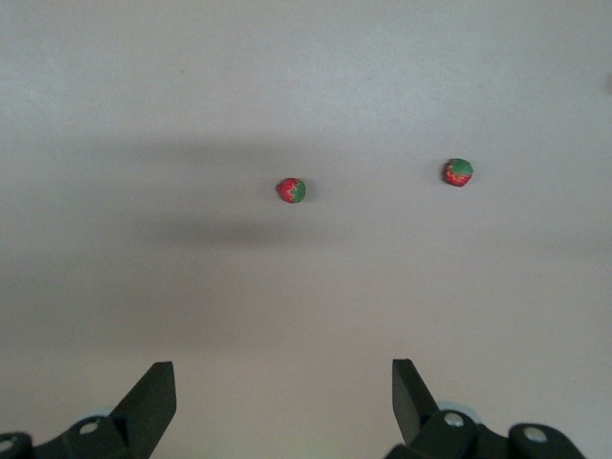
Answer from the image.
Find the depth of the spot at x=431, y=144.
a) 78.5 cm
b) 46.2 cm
b
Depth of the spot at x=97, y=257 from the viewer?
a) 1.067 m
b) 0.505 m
b
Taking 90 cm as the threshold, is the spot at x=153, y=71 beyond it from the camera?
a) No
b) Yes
a
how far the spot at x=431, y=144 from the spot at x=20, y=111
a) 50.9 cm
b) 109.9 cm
a
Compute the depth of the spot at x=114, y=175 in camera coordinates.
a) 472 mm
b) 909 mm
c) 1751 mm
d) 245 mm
a
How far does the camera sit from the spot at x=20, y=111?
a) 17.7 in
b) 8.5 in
a
